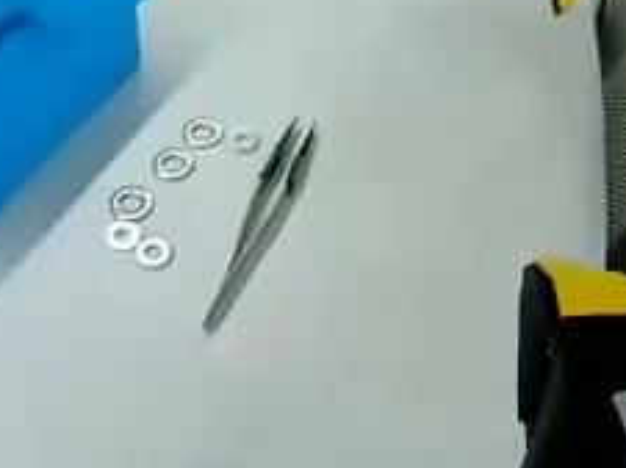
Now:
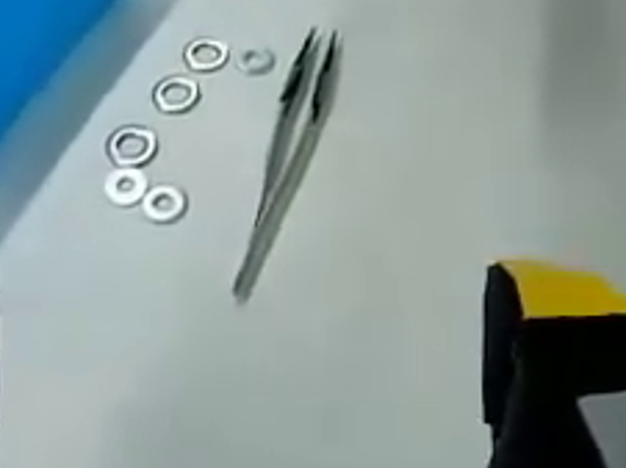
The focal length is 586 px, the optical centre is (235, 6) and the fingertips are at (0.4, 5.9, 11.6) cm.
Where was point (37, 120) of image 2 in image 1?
[53, 173]
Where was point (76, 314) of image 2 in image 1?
[70, 336]
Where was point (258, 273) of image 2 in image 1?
[226, 313]
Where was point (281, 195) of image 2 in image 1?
[251, 254]
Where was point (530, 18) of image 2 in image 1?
[504, 115]
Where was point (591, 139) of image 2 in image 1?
[537, 227]
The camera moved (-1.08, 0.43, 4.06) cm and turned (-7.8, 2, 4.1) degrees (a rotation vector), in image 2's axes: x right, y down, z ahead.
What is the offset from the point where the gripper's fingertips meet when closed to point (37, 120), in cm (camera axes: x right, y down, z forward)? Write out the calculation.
Same point in image 1: (53, 173)
Lens distortion: too large to triangulate
Depth: about 22.3 cm
Right of the camera: about -8.0 cm
Down from the camera: about 4.6 cm
Offset = (right, down, depth) - fingertips = (-8.0, 4.6, 22.3) - (0.4, 5.9, 11.6) = (-8.4, -1.3, 10.7) cm
Between the fingers? no
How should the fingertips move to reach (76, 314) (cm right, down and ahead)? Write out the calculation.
Same point in image 1: (70, 336)
Lens distortion: too large to triangulate
Depth: about 16.1 cm
Right of the camera: about -5.0 cm
Down from the camera: about 9.7 cm
Offset = (right, down, depth) - fingertips = (-5.0, 9.7, 16.1) - (0.4, 5.9, 11.6) = (-5.4, 3.8, 4.5) cm
Between the fingers? no
